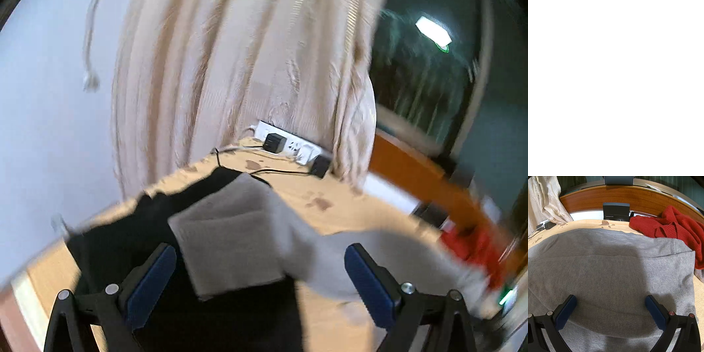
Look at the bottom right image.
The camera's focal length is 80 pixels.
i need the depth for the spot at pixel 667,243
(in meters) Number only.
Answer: 0.165
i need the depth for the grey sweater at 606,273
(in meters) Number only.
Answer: 0.127
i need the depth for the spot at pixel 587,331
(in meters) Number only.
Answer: 0.072
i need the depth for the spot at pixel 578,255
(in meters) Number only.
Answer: 0.154
